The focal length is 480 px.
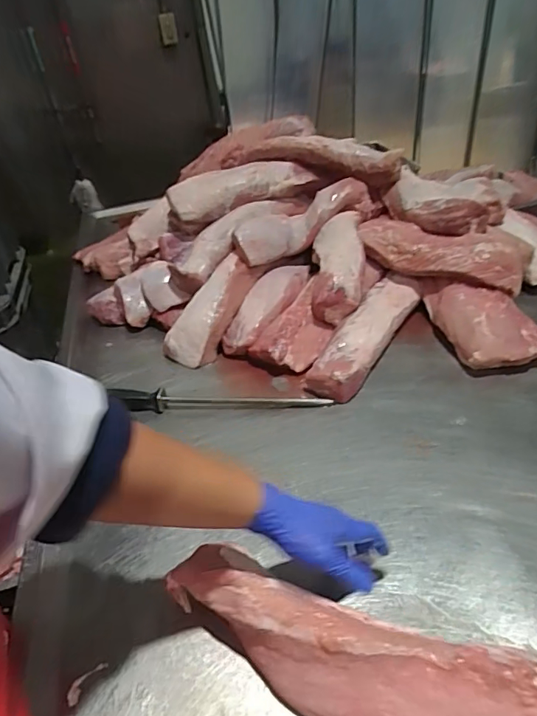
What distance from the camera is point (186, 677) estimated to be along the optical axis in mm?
480

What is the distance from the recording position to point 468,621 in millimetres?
498

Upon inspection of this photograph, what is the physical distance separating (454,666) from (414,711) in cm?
5.1

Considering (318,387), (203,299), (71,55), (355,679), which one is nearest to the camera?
(355,679)

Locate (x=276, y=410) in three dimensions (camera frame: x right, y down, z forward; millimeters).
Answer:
(13, 91, 819)

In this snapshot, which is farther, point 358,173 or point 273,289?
point 358,173

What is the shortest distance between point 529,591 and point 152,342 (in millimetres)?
812

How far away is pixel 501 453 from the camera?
685 millimetres

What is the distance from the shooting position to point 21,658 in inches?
19.63

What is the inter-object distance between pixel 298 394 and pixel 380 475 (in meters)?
0.221

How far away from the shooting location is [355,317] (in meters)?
0.916

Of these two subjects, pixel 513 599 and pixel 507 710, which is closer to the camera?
pixel 507 710

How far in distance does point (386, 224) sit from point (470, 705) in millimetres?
902

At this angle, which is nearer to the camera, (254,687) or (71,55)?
(254,687)

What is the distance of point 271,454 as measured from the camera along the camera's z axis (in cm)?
71.7

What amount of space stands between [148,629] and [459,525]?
386 mm

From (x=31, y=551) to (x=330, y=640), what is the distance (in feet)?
1.284

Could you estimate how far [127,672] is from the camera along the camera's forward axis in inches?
19.17

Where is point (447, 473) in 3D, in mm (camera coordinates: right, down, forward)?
(249, 160, 662)

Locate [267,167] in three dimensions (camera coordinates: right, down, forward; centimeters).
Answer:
(-0.3, -44.8, 112.3)

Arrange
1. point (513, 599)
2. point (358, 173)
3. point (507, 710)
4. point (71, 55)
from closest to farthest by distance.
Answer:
point (507, 710) < point (513, 599) < point (358, 173) < point (71, 55)

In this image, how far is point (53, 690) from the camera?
1.573 feet

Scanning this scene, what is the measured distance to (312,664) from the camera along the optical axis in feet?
1.431
